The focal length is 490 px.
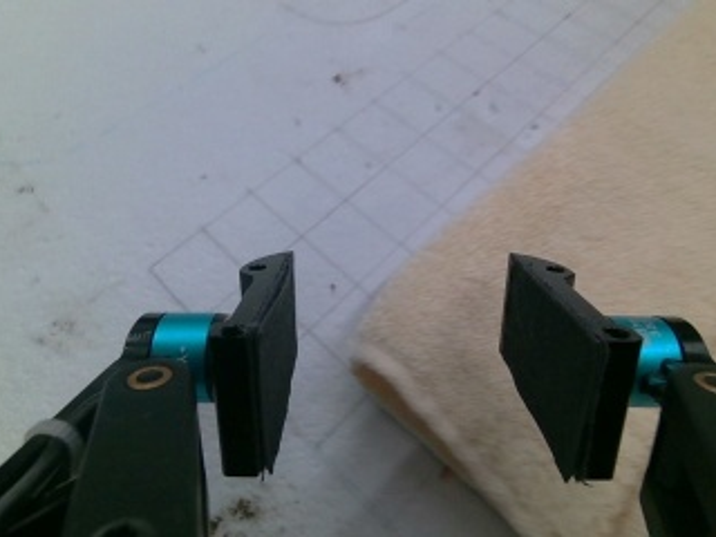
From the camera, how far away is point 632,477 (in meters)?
0.10

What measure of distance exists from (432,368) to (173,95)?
0.454ft

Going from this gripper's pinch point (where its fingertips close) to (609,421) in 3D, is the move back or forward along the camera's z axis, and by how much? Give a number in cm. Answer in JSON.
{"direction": "back", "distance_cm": 4.3}

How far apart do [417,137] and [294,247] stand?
0.06m

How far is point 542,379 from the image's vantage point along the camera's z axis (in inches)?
3.35

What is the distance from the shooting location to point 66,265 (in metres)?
0.14

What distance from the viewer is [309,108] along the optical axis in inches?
6.94

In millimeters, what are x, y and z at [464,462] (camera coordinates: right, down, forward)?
(25, 46, 116)

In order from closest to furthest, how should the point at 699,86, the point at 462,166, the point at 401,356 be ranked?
the point at 401,356 → the point at 462,166 → the point at 699,86

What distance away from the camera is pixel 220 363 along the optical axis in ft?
0.24

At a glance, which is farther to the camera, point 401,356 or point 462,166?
point 462,166

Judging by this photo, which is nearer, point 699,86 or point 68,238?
point 68,238

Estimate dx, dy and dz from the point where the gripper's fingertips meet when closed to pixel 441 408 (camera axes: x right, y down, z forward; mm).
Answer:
(12, 27, 7)

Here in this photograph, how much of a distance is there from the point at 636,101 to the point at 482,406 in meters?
0.15

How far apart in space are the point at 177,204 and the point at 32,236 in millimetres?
44

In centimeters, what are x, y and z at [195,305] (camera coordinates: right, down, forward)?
(-4.6, 1.0, 13.7)

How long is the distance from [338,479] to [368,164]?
99 mm

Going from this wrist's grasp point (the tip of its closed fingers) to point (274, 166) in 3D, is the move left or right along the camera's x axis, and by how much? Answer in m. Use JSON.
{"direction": "left", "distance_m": 0.037}

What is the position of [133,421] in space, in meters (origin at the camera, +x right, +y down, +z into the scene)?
(-0.028, 0.019, 0.059)

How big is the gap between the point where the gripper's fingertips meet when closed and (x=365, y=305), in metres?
0.03

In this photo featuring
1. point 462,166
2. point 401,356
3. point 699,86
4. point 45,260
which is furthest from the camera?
point 699,86

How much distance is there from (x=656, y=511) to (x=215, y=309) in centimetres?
10.9

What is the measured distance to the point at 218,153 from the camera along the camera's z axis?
164 millimetres

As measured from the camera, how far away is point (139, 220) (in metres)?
0.15

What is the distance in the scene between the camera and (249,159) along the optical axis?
0.536 ft

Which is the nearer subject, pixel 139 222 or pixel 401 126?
pixel 139 222

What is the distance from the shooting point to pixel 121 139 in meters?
0.17
